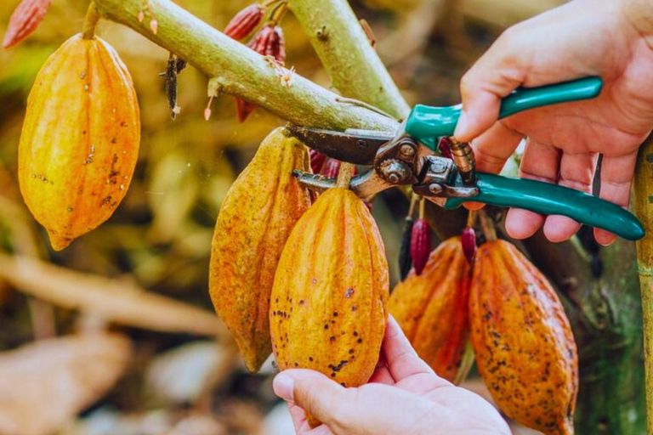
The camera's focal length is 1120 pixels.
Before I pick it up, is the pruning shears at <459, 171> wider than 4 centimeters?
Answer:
yes
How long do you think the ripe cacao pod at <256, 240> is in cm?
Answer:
I'd put the ripe cacao pod at <256, 240> at 13.9 centimeters.
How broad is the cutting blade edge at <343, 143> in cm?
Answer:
It's about 1.7 centimeters across.
